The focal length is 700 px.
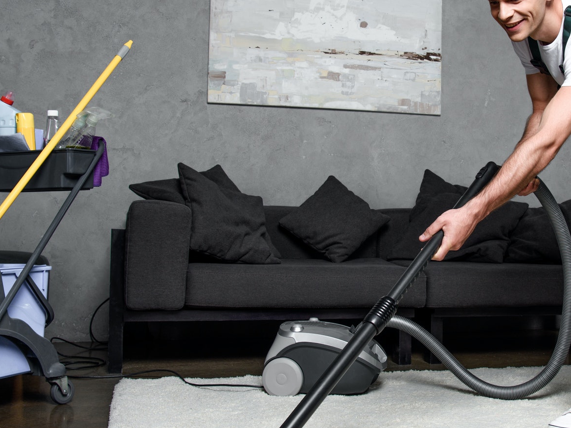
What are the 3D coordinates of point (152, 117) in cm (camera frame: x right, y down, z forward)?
(-64, -47, 346)

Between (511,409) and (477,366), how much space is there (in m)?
0.78

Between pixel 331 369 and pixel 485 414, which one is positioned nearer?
pixel 331 369

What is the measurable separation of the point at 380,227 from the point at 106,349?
4.43 ft

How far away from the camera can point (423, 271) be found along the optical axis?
2.66m

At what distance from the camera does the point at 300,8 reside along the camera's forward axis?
3.58m

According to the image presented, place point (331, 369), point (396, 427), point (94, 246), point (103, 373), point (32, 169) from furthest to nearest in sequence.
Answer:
point (94, 246), point (103, 373), point (32, 169), point (396, 427), point (331, 369)

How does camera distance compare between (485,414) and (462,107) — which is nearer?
(485,414)

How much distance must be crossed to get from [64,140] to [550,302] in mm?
1910

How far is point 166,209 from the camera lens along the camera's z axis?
2449 millimetres

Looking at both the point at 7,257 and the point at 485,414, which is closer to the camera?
the point at 485,414

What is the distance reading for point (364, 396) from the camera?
197cm

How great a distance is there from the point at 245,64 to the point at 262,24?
221mm

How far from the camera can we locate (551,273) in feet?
9.01

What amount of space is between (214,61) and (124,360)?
1530 millimetres

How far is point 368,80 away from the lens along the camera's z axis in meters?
3.61

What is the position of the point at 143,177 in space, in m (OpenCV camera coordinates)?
(-0.68, -0.17, 3.43)

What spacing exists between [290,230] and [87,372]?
108 centimetres

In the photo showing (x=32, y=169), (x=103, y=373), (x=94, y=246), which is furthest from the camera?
(x=94, y=246)

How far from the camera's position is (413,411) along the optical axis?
178 centimetres

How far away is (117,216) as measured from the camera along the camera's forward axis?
340 cm

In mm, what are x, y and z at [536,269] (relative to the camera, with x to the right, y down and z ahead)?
(1012, 225, 2739)

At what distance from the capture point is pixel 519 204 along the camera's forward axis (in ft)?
10.5
